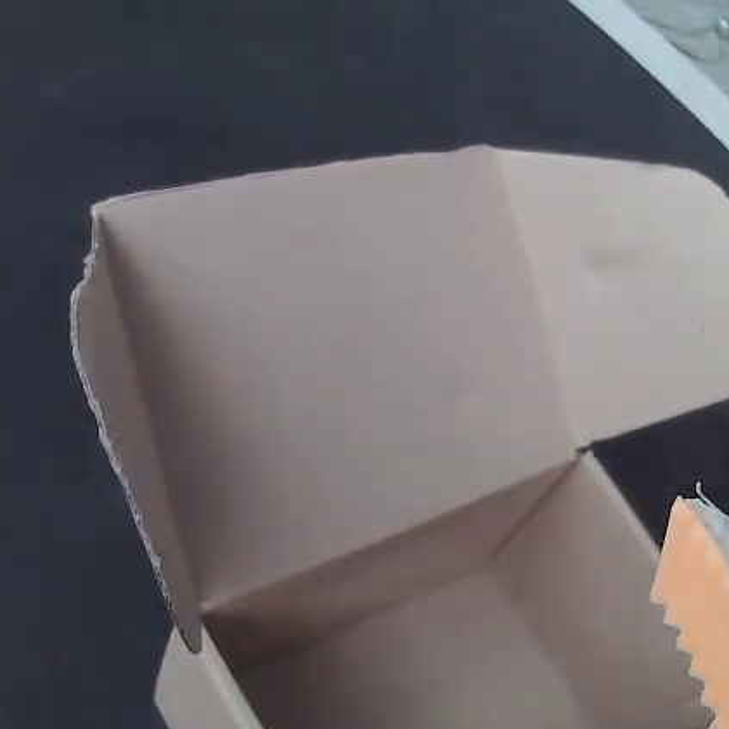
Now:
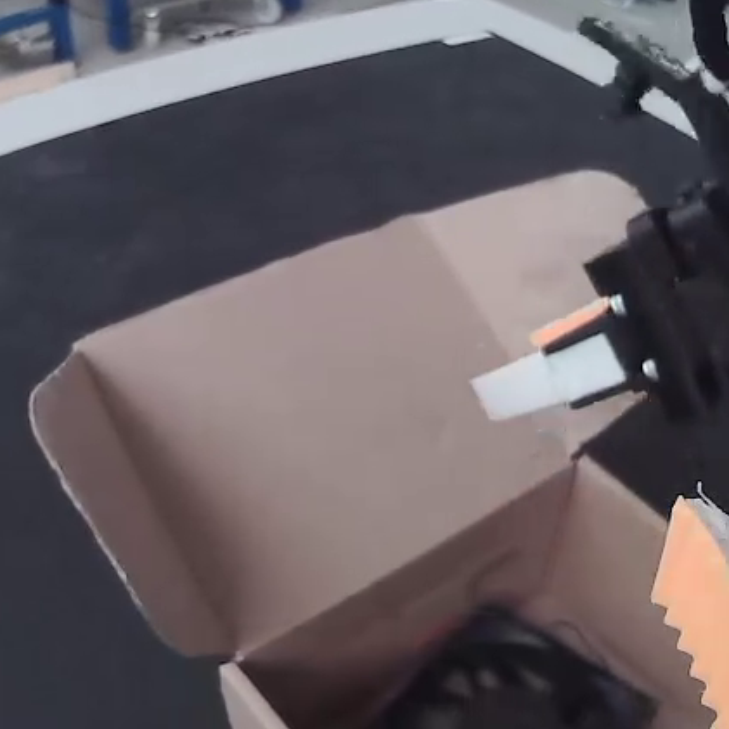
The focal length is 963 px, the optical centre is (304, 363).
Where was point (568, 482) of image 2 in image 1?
[564, 472]
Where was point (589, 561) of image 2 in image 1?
[563, 555]
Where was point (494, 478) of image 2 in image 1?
[505, 464]
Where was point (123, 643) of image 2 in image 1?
[35, 560]
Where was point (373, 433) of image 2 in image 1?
[395, 396]
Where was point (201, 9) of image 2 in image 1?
out of view
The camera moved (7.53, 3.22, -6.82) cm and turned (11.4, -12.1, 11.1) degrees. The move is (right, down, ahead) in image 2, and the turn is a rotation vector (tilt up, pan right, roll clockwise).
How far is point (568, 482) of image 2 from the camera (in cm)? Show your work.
Match in image 1: (564, 472)
Lens distortion: too large to triangulate
Estimated depth ≈ 38.0 cm
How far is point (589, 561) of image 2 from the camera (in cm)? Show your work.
Match in image 1: (563, 555)
Lens distortion: too large to triangulate
Estimated depth ≈ 38.7 cm
